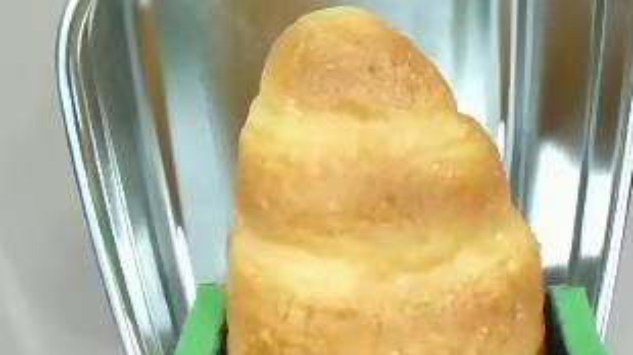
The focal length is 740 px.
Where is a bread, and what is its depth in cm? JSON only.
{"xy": [382, 260], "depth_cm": 11.0}
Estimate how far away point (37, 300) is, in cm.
21.0
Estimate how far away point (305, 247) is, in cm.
11.1
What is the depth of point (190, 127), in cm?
20.0
